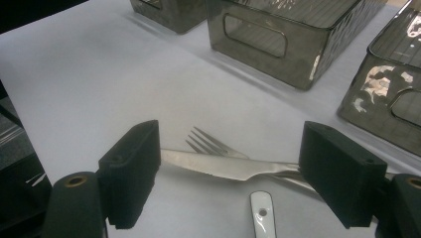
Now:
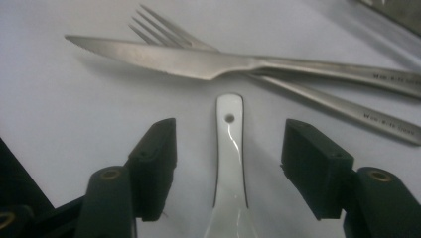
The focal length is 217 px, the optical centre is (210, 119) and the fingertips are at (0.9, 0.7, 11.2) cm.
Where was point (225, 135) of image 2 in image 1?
[261, 227]
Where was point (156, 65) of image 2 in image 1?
[204, 170]
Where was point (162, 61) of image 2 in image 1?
[209, 166]
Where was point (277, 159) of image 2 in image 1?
out of view
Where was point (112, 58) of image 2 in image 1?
[171, 163]
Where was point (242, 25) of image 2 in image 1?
[264, 138]
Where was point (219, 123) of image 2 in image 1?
[255, 216]
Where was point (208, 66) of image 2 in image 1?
[242, 170]
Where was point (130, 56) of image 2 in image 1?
[185, 162]
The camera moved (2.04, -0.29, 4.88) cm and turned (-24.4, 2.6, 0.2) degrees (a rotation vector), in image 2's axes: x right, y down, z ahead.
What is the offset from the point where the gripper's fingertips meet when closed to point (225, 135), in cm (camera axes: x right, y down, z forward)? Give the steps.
Same point in image 1: (261, 227)
Lens distortion: small
With the camera's turn undone = (261, 227) rotated by (24.4, -2.6, -0.2) degrees = (246, 126)
Disparity in x = 246 - 225 = 21 px
Pixels from centre = 246 - 210 = 36 px
Depth = (focal length · move right - pixels from centre · move ahead) / disparity = (217 · 2.04 - 36 · 4.88) / 21 = (442.68 - 175.68) / 21 = 267 / 21 = 12.7 cm
Right of the camera = (x - centre x) · depth / focal length = (225 - 210) · 12.7 / 217 = 0.9 cm
Down from the camera = (y - centre y) · depth / focal length = (135 - 119) · 12.7 / 217 = 0.9 cm
Offset = (right, down, depth) - fingertips = (0.9, 0.9, 12.7) - (0.9, 0.7, 11.2) = (0.0, 0.2, 1.5) cm
Between the fingers? maybe
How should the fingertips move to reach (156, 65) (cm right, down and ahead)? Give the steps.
Same point in image 1: (204, 170)
Lens distortion: small
With the camera's turn undone = (204, 170) rotated by (24.4, -2.6, -0.2) degrees = (194, 76)
Disparity in x = 194 - 156 = 38 px
Pixels from centre = 194 - 210 = -16 px
Depth = (focal length · move right - pixels from centre · move ahead) / disparity = (217 · 2.04 - (-16) · 4.88) / 38 = (442.68 - (-78.08)) / 38 = 520.76 / 38 = 13.7 cm
Right of the camera = (x - centre x) · depth / focal length = (156 - 210) · 13.7 / 217 = -3.4 cm
Down from the camera = (y - centre y) · depth / focal length = (65 - 119) · 13.7 / 217 = -3.4 cm
Offset = (right, down, depth) - fingertips = (-3.4, -3.4, 13.7) - (0.9, 0.7, 11.2) = (-4.3, -4.1, 2.5) cm
Between the fingers? no
